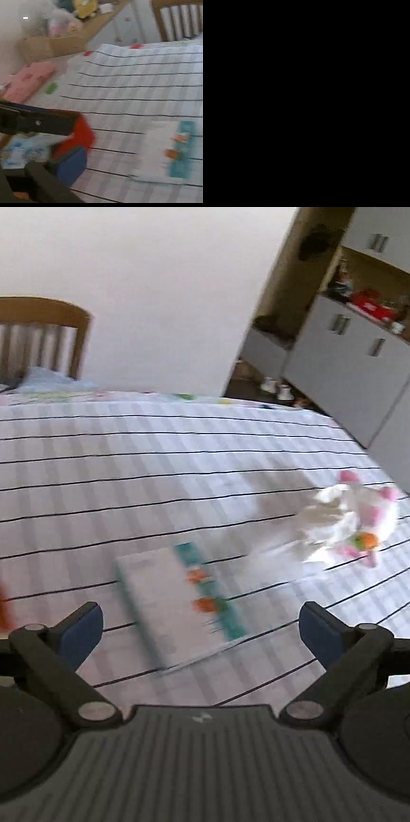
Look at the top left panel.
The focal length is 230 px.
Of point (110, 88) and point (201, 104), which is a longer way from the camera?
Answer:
Point (110, 88)
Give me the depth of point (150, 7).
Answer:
125.1 cm
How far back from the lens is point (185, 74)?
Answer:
50.6 cm
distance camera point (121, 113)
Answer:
48.5 cm
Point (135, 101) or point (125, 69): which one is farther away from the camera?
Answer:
Point (125, 69)
